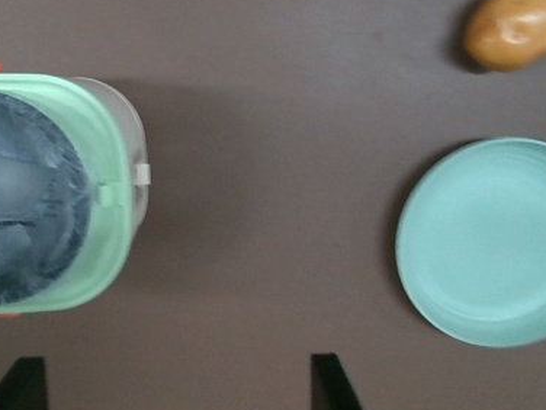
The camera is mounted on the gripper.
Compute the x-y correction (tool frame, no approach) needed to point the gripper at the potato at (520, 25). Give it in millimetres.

253 mm to the right; 128 mm up

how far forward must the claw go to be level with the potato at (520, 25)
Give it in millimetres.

315 mm

